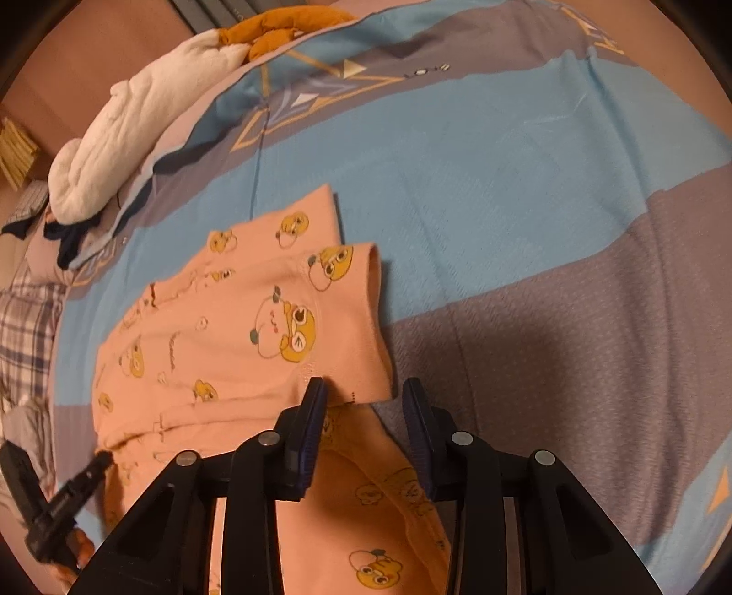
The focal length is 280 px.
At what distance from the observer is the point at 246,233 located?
0.665 feet

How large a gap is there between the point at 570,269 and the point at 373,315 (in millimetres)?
106

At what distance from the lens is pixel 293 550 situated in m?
0.105

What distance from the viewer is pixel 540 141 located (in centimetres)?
15.1

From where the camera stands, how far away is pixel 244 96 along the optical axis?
30.6 cm

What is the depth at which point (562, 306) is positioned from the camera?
0.112 meters

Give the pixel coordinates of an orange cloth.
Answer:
(274,32)

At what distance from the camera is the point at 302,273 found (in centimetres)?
15.6

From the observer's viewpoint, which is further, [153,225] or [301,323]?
[153,225]

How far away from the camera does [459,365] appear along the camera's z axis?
123mm

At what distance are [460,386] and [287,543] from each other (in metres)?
0.121

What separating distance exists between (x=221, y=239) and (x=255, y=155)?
0.445 feet

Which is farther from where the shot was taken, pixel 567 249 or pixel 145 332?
pixel 145 332

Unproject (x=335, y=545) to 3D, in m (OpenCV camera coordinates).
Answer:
(-0.015, 0.111, 0.102)

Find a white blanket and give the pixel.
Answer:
[133, 119]

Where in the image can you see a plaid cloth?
(27, 320)

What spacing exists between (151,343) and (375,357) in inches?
7.83

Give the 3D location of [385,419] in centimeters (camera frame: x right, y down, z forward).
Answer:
(1.0, 4.9, 12.5)

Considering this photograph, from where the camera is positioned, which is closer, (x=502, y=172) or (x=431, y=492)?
(x=431, y=492)

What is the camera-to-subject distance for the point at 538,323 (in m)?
0.115
